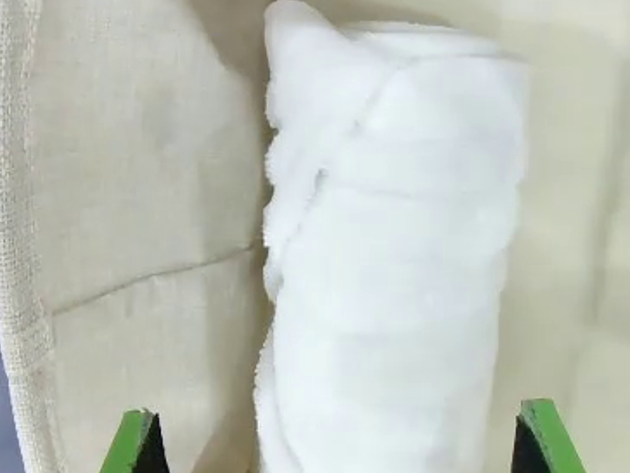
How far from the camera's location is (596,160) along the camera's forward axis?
20.9cm

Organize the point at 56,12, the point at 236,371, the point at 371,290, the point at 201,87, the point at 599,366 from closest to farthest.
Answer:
the point at 56,12 < the point at 371,290 < the point at 201,87 < the point at 599,366 < the point at 236,371

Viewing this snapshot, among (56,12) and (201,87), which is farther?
(201,87)

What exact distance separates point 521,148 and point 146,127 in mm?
112

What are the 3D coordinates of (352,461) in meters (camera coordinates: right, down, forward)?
(0.012, 0.072, 0.193)

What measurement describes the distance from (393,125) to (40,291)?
0.352 feet

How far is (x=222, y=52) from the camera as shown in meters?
0.204

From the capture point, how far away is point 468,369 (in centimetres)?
18.7

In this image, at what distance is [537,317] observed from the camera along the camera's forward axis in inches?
9.18

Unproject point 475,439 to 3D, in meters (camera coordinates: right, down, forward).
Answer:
(0.054, 0.069, 0.202)

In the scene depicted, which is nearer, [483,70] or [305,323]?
[483,70]

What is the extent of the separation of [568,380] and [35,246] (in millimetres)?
201

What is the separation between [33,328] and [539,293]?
17.9 centimetres

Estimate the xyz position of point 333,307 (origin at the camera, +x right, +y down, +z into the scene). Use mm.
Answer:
(5, 20, 178)

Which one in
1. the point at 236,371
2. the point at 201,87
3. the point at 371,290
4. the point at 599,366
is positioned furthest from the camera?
the point at 236,371

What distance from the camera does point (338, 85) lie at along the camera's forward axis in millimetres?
159

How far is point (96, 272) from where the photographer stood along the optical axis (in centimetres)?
18.2

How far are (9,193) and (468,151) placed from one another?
122 mm

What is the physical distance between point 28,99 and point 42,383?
0.082 metres

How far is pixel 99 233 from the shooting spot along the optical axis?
0.181 metres

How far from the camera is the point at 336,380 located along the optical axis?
185 millimetres

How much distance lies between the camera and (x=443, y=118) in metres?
0.157

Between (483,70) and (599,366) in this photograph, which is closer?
(483,70)
